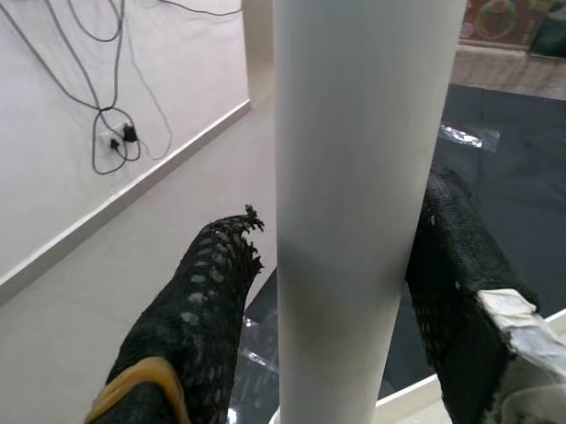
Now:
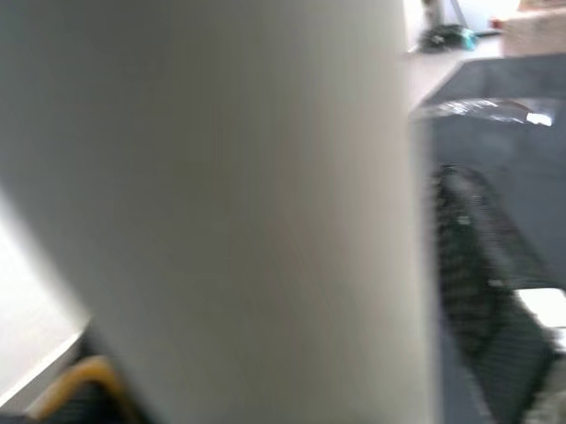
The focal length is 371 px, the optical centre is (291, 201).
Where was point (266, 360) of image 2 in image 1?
out of view
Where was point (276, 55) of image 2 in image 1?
out of view
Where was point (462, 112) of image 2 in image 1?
hidden
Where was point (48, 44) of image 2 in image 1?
out of view
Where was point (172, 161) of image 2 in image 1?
out of view
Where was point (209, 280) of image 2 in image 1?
out of view
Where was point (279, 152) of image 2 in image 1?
out of view
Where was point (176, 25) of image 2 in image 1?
out of view
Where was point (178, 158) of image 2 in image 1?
out of view
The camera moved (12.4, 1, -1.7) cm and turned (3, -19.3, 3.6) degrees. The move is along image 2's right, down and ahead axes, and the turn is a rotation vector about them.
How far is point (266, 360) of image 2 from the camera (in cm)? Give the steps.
Same point in image 1: out of view, so can't triangulate
Depth ≈ 5.7 cm
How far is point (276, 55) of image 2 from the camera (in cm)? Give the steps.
Same point in image 1: out of view, so can't triangulate
Depth ≈ 3.7 cm
